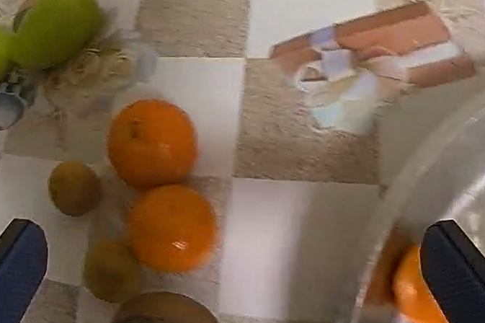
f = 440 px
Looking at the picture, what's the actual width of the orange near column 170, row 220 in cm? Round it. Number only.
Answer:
3
